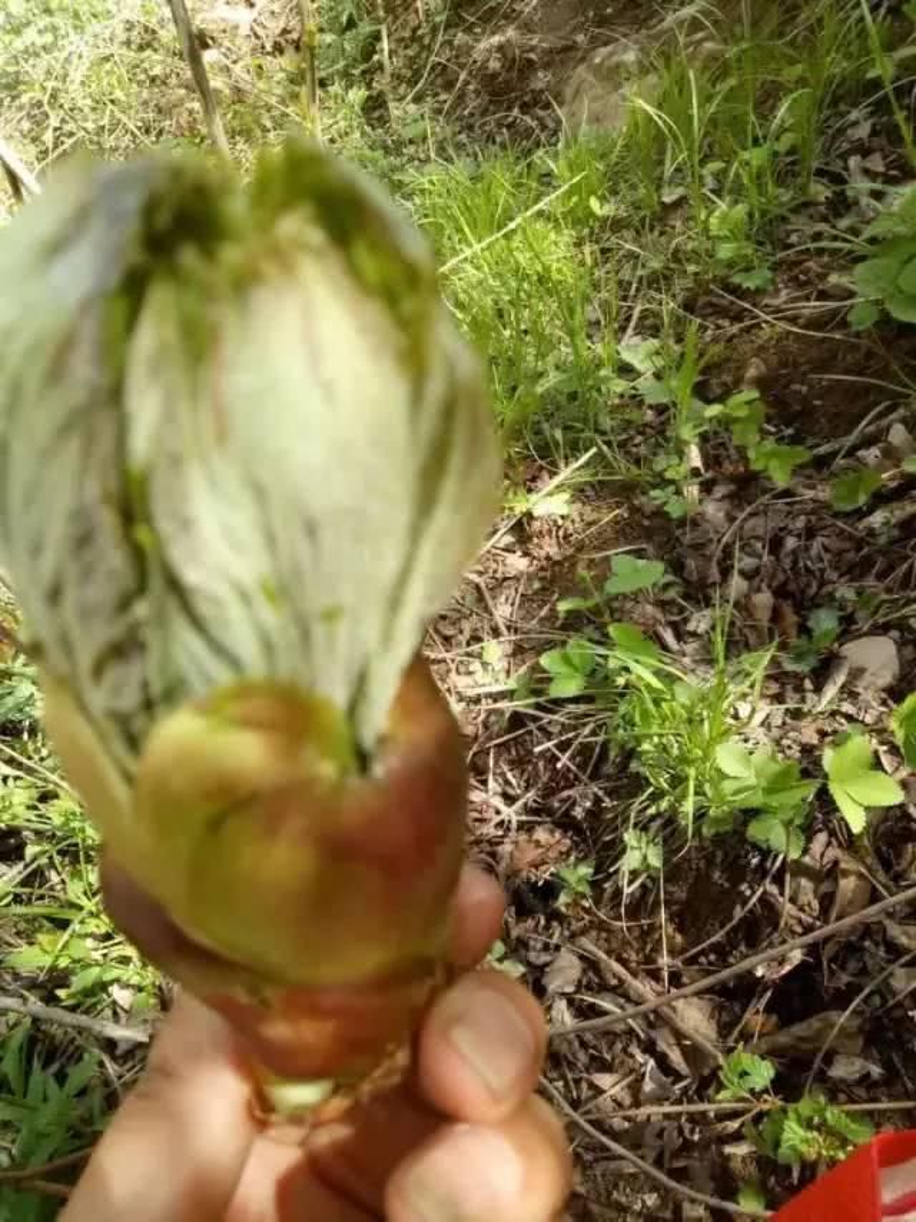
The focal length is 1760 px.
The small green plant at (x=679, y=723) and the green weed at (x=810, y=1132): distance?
31 cm
